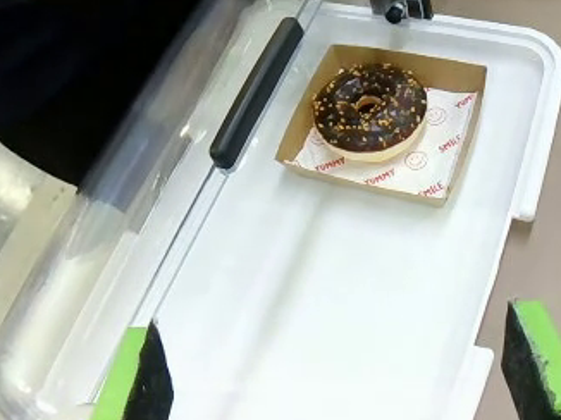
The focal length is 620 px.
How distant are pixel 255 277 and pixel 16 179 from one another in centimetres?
169.3

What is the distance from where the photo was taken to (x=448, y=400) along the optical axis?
0.38 meters

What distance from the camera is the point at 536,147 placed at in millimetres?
440

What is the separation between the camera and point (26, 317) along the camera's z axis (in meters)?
0.32

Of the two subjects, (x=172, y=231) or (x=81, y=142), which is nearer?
(x=172, y=231)

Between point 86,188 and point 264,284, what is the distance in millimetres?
167

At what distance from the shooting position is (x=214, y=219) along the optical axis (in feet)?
1.68

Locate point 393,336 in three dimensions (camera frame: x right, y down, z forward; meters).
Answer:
(0.077, 0.089, 0.423)

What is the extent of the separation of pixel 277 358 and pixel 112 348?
0.17 m

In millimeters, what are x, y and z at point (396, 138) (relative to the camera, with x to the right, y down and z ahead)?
(89, -54, 469)

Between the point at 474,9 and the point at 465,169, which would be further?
the point at 474,9

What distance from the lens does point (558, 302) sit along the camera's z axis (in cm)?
40.7

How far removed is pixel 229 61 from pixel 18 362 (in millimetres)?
207

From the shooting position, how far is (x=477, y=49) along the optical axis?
1.655 ft

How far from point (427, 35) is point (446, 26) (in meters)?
0.02

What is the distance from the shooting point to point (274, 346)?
0.44 meters

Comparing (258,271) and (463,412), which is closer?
(463,412)

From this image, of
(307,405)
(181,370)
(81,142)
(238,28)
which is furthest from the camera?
(81,142)

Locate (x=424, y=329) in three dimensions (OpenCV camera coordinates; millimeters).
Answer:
(98, 84, 419)

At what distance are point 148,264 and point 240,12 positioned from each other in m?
0.17

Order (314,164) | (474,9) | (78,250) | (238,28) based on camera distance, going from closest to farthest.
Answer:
(78,250), (238,28), (314,164), (474,9)

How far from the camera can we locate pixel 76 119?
64.1 centimetres

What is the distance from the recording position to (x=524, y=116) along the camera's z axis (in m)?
0.47
